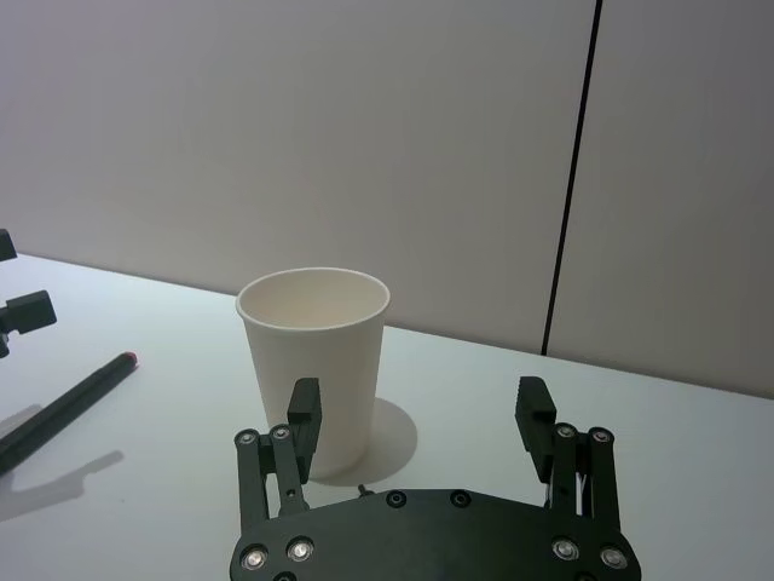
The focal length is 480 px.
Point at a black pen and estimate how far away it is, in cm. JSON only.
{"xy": [22, 442], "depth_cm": 30.5}
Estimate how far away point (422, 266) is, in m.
0.45
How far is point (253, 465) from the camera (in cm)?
14.1
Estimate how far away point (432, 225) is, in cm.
43.3
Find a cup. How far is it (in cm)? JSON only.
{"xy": [318, 341], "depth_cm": 24.3}
